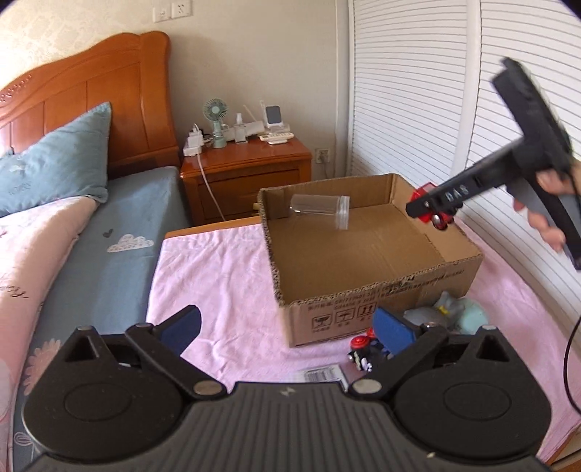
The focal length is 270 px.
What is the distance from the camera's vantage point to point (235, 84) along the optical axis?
107.1 centimetres

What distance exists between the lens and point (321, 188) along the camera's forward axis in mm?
451

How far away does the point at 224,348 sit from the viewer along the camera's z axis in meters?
0.29

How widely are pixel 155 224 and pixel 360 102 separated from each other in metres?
1.05

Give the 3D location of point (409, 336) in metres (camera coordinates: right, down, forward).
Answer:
(0.050, 0.038, 0.098)

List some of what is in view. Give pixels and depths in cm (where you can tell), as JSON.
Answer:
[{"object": "labelled packet", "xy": [323, 374], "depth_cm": 24.6}, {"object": "open cardboard box", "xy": [381, 301]}, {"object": "clear plastic jar", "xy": [321, 211]}, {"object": "pink cloth", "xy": [218, 291], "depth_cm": 35.8}, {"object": "pale blue plush", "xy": [458, 312], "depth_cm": 25.6}]

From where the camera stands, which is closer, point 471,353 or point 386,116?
point 471,353

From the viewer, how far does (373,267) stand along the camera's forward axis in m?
0.35

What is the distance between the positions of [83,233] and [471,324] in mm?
922

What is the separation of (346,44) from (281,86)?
401 mm

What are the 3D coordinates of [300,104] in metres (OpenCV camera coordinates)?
(0.066, -0.689, 1.209)

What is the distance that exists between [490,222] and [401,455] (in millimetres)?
732

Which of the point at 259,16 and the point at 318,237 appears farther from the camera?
the point at 259,16

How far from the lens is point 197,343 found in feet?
0.96

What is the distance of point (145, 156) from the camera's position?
0.95 metres

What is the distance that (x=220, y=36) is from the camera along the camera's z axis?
0.92m

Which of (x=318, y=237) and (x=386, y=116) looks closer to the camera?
(x=318, y=237)

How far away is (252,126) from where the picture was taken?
3.662ft
